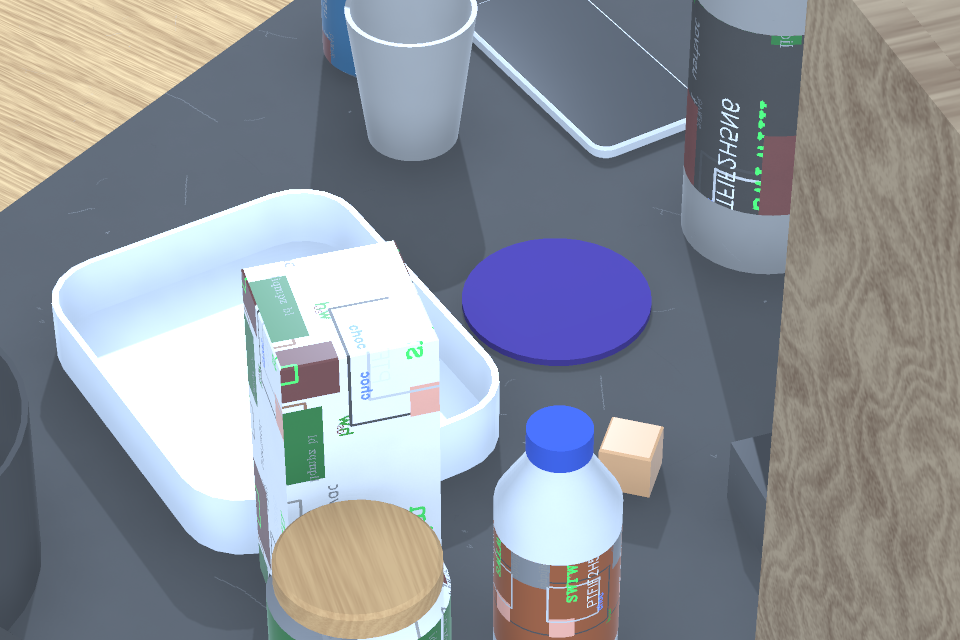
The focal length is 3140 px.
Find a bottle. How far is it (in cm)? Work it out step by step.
Pixel: (557, 536)
Edge pixels: (493, 522), (622, 522)
Size in the image = 622 - 493 = 129 px
Physical size: about 5.7 cm
Distance from the camera = focal length * physical size / size in the image = 3140 * 5.7 / 129 = 138.7 cm
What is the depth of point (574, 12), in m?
1.847
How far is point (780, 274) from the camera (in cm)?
167.6
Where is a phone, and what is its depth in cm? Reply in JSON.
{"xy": [583, 72], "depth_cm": 180.1}
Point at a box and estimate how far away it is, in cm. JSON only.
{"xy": [340, 388], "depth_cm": 135.1}
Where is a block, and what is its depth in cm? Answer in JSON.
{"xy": [633, 454], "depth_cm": 153.0}
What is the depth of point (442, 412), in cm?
158.8
